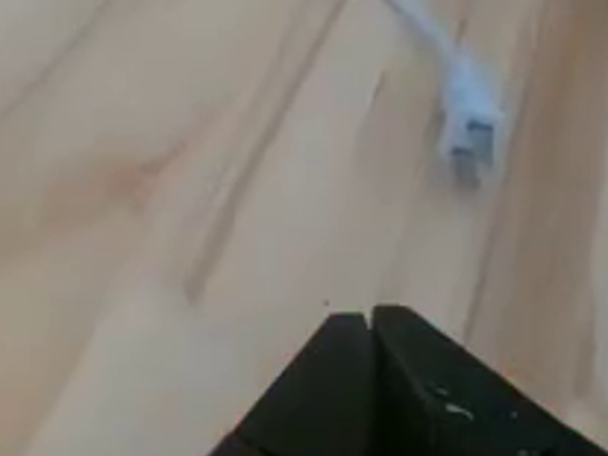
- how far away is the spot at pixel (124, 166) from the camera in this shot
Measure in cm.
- 28.2 centimeters
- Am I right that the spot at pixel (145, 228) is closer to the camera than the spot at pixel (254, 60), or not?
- Yep
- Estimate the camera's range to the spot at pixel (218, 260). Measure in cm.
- 27.4 centimeters
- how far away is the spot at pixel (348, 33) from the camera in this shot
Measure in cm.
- 34.8 centimeters
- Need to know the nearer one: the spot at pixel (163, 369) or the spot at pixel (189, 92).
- The spot at pixel (163, 369)
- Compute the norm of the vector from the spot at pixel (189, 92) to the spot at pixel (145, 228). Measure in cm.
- 5.7 centimeters
